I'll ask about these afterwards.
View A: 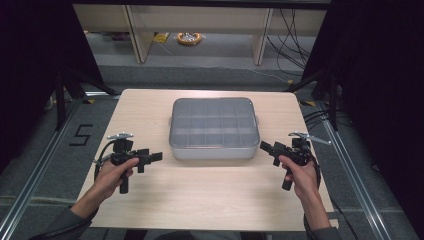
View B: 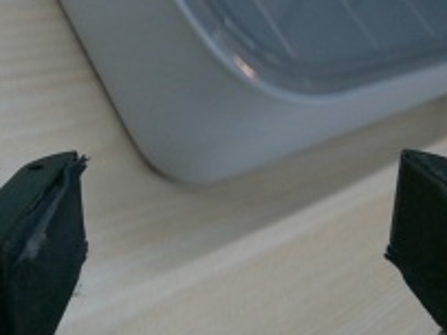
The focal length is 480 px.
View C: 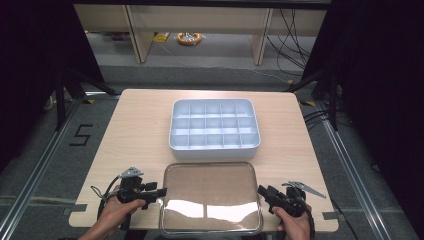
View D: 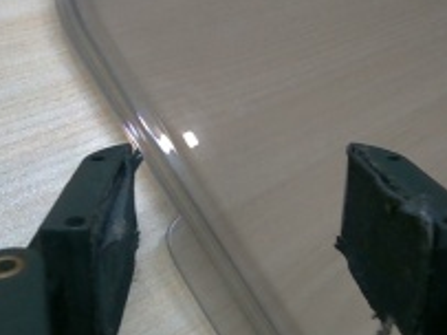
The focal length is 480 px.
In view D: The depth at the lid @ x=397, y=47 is 0.21 metres.
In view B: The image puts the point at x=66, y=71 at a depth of 0.21 metres.
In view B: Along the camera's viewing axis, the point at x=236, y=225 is 0.22 metres out.
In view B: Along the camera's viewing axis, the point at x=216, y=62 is 0.15 metres out.
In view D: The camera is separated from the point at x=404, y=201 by 0.08 metres.
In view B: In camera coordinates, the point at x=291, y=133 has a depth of 0.20 metres.
